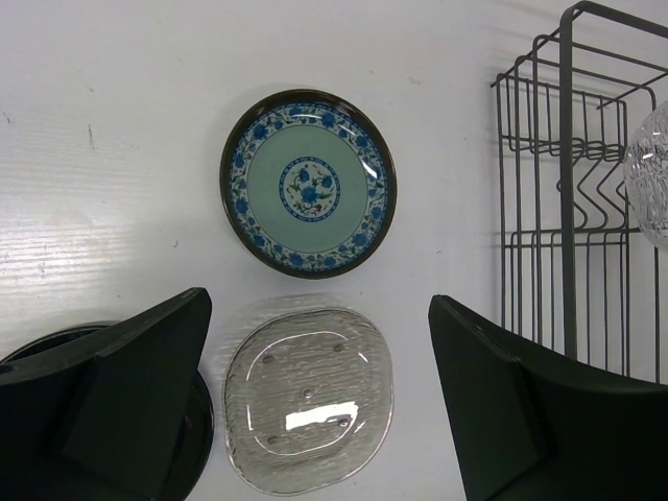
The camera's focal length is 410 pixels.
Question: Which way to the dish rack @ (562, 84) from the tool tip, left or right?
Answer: Right

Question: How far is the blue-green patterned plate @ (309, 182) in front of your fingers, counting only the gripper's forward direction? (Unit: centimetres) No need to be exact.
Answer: Roughly 18 cm

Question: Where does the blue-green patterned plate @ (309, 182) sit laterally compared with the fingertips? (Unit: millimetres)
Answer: 16 mm left

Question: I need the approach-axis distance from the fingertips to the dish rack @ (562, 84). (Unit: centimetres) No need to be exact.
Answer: Roughly 22 cm

